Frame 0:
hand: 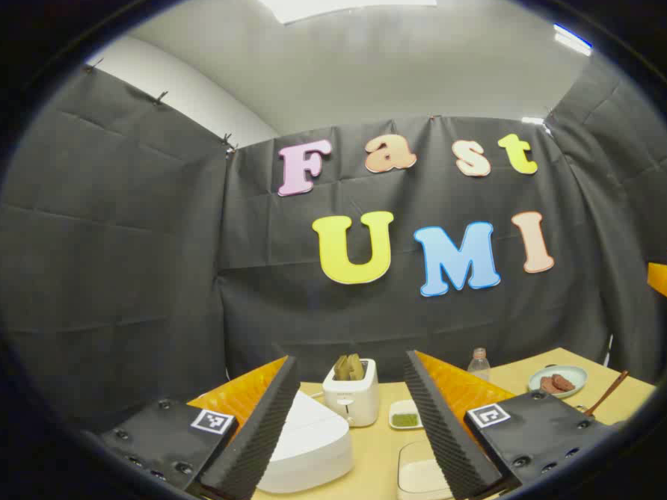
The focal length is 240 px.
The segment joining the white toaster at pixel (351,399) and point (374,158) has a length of 1099 mm.
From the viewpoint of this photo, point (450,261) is 879 mm away.
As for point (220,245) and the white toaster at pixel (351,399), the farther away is point (220,245).
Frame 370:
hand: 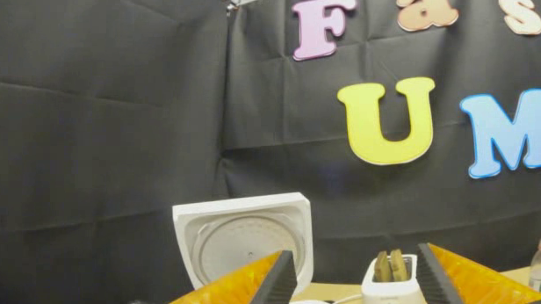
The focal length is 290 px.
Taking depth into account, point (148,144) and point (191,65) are 436 mm apart.
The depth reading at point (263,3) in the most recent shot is 1268 mm.
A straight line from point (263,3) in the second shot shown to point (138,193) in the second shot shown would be 1153 mm long.
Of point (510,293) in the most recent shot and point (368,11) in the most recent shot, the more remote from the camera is point (368,11) in the most recent shot.
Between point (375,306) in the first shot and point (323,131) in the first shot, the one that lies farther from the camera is point (323,131) in the first shot.
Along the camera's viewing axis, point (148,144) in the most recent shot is 933 mm out.
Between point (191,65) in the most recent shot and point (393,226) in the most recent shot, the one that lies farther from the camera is point (191,65) in the most recent shot.
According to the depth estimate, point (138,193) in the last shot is 866 mm from the camera.
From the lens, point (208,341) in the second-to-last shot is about 957 mm away.
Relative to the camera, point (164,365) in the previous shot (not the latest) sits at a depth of 685 mm.
